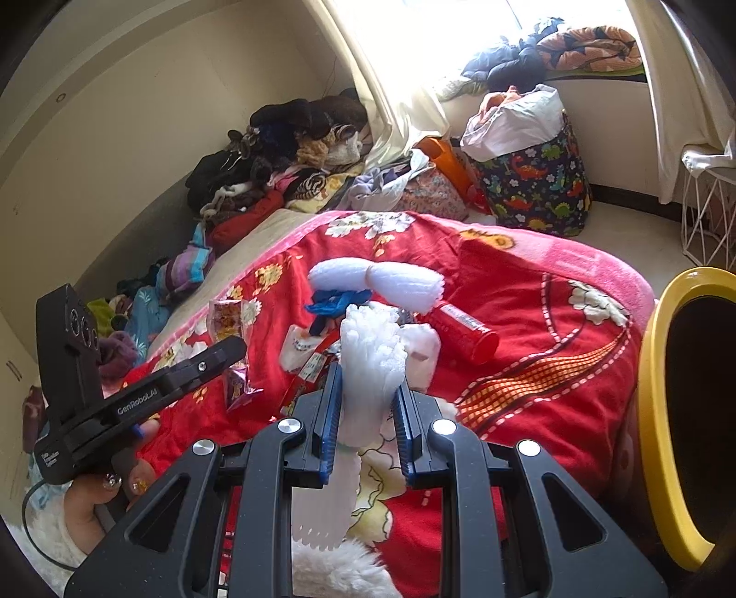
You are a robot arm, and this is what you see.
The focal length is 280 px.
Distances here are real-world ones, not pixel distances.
Query: Measure the point at (175, 342) to the point at (462, 474), straight line. No need to be exact.
Result: 73cm
Query: Tell me whether the point at (175, 342) is closer to the camera than the point at (410, 360).
Result: no
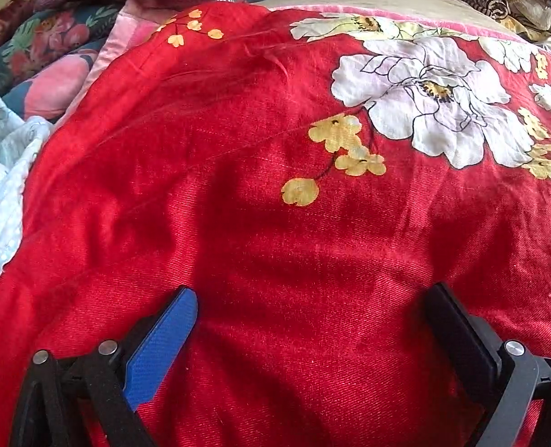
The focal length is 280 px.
Query: Measure the point at (532, 148) to the point at (109, 173), straight line. No need to be exact.
Result: 26cm
Query: Tell me whether the point at (205, 158) is closer to the camera than the point at (188, 297).
Result: no
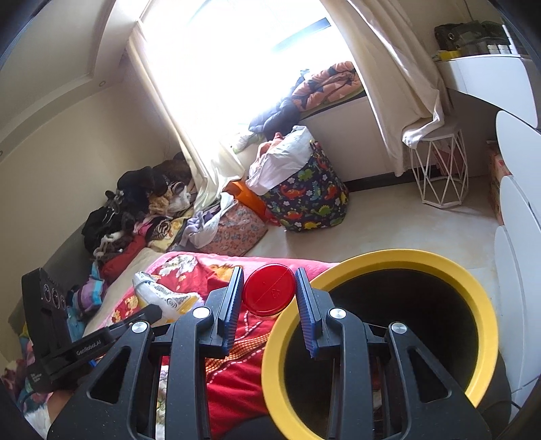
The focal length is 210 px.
Query: Measure the point at (138, 140) to the point at (410, 84), straight line. No need to be exact.
Result: 288cm
Query: Tell me whether the point at (160, 209) is closer to the camera than the point at (138, 140).
Result: yes
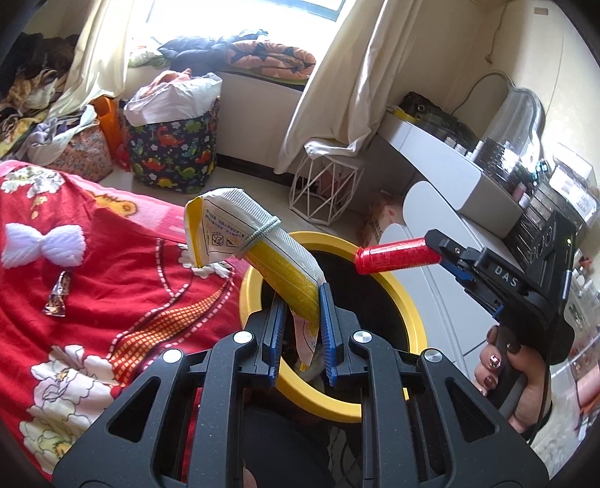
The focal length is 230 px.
Query: Measure the point at (104, 268) to the point at (457, 106), straight line. No need to be exact.
Result: 170cm
Query: Tell me whether the point at (463, 360) is closer to the camera than the point at (457, 106).
Result: yes
